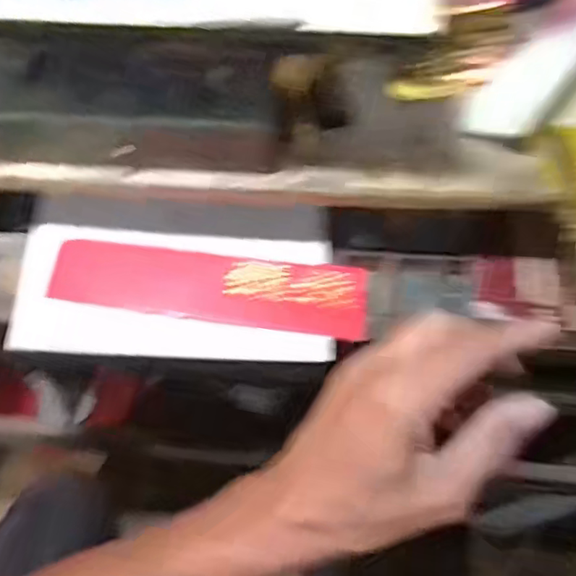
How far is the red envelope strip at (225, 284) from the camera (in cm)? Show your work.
Edge pixels: (54, 264), (367, 306)
Real span ≈ 21.7 cm
Apparent span = √((367 - 54)² + (306 - 264)²) = 316 px
Focal length ≈ 580 px
Distance = focal length × real span / apparent span = 580 × 21.7 / 316 = 39.8 cm
